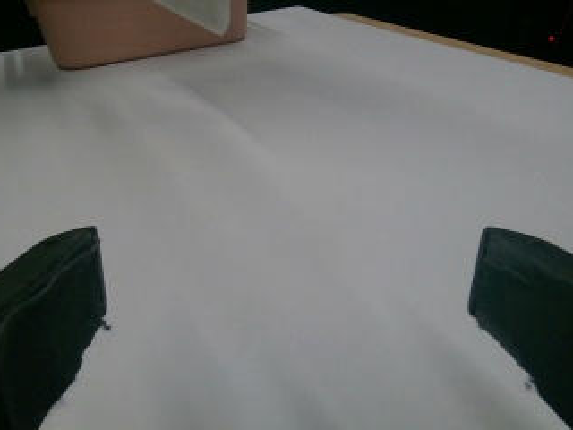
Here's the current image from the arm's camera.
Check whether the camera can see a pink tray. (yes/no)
Yes
